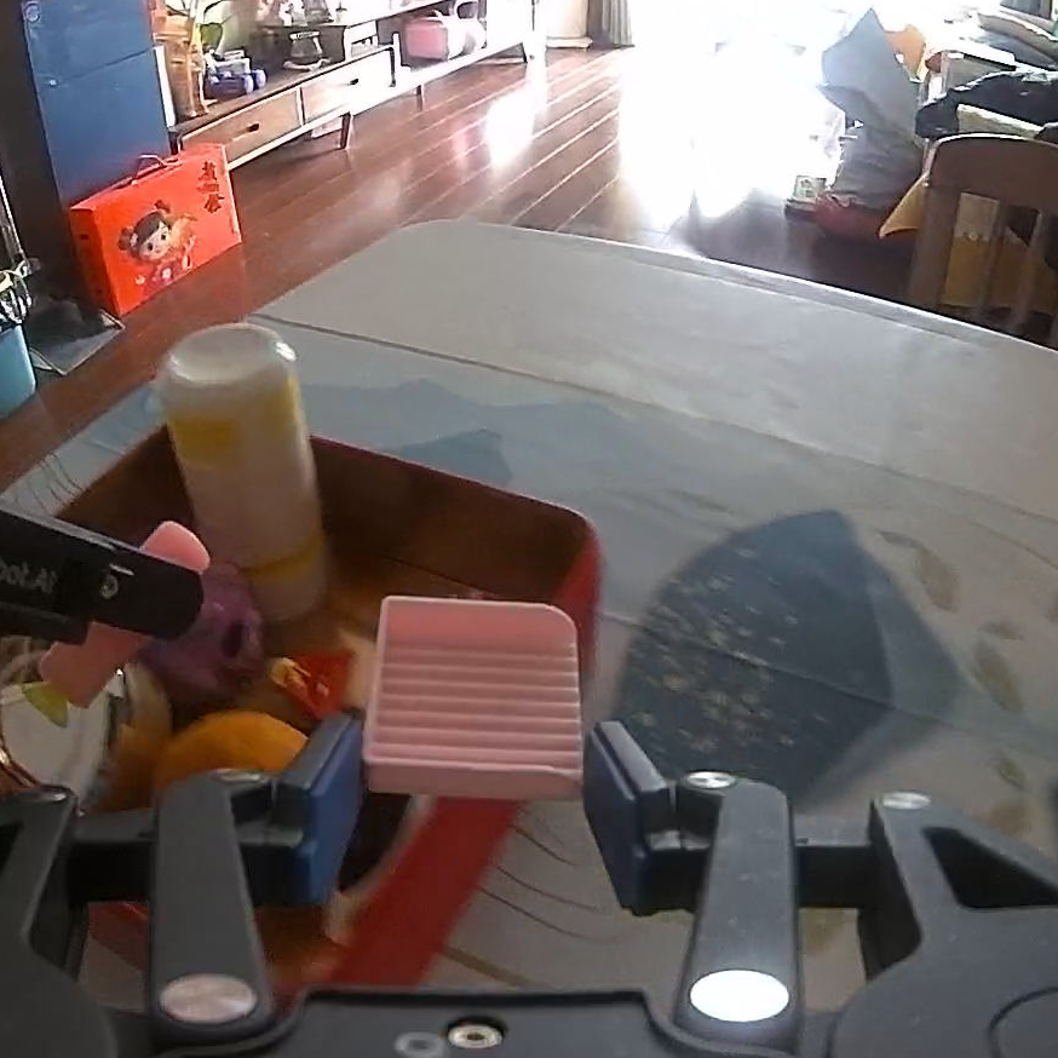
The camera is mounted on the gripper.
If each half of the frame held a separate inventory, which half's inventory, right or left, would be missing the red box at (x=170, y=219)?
right
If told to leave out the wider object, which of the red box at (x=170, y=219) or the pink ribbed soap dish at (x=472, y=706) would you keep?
the pink ribbed soap dish
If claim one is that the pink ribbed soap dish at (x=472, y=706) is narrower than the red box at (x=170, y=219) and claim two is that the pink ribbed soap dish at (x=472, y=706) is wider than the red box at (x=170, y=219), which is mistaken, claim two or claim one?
claim two
